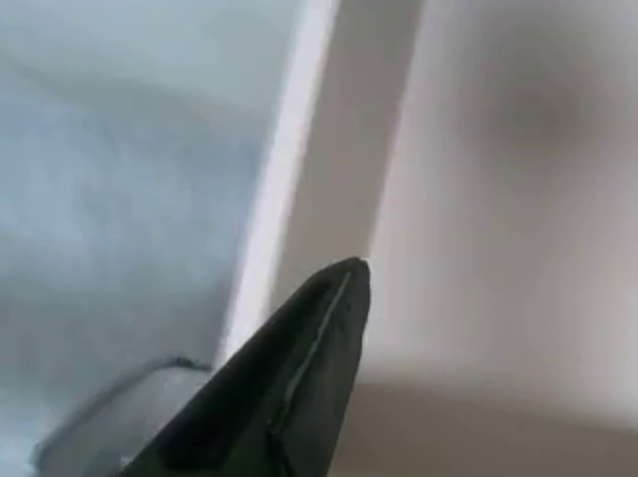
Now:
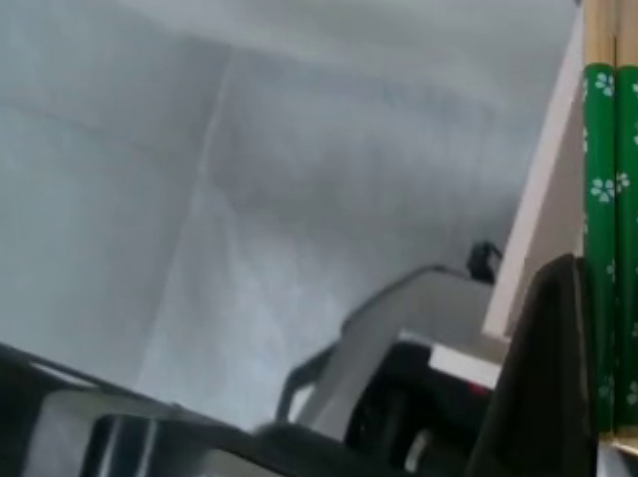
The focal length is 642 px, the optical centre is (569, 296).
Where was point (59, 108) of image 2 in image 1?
out of view
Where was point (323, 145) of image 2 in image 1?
[17, 209]
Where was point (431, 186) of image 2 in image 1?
[177, 254]
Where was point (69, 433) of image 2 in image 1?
out of view
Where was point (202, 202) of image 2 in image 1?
out of view
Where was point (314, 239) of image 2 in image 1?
[8, 334]
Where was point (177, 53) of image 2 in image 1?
out of view
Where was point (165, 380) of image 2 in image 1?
out of view
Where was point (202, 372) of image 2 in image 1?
out of view
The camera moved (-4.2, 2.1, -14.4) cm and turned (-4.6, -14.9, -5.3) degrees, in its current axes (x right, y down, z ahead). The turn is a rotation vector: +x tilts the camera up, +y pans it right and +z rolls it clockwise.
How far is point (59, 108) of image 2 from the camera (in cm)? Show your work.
In image 1: out of view, so can't triangulate
Depth ≈ 96.4 cm
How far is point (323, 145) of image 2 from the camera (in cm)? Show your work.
In image 1: (17, 209)
Lens distortion: too large to triangulate
Depth ≈ 113.3 cm
